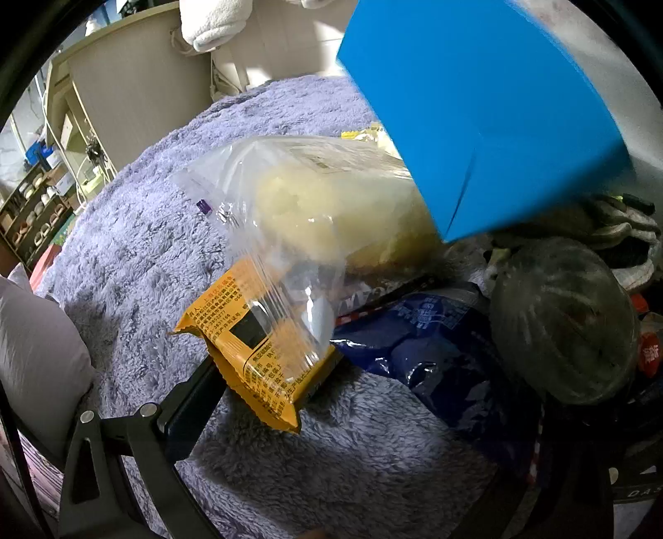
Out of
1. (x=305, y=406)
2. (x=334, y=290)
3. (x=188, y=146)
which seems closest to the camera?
(x=334, y=290)

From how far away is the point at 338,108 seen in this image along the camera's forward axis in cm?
26.5

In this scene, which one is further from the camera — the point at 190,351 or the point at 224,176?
the point at 190,351

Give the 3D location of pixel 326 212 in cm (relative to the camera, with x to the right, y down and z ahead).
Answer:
(-0.3, -1.9, 6.5)

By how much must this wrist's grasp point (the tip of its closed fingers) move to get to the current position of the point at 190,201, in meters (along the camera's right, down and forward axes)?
(-0.137, -0.111, 0.071)

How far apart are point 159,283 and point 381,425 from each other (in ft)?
0.54

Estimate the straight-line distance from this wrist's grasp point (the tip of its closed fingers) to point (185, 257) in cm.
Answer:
12.3

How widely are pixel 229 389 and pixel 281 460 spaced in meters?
0.04

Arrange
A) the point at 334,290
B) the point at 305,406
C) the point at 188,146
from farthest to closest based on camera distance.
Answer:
the point at 188,146 → the point at 305,406 → the point at 334,290

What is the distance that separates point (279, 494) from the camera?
71 millimetres

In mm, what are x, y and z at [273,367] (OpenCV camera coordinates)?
(-21, 29, 81)

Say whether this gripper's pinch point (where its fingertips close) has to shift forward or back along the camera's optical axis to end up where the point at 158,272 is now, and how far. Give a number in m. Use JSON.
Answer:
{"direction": "forward", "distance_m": 0.024}

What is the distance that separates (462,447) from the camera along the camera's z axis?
0.07m

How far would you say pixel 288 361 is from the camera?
0.08 meters

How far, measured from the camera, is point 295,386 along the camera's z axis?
77mm

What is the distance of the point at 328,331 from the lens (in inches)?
2.80

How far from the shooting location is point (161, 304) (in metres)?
0.14

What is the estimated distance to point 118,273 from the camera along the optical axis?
0.537 feet

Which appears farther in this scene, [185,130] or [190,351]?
[185,130]

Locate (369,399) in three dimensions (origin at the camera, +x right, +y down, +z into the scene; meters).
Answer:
(0.013, 0.045, 0.090)

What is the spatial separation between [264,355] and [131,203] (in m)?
0.31

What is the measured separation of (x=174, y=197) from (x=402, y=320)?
25.3 cm

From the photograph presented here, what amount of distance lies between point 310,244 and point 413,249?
0.132ft

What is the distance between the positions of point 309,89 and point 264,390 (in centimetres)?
45.2

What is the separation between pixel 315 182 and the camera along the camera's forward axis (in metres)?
0.07

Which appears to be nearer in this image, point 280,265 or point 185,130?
point 280,265

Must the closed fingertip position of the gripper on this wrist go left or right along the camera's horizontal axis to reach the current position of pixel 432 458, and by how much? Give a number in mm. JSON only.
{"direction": "right", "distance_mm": 35}
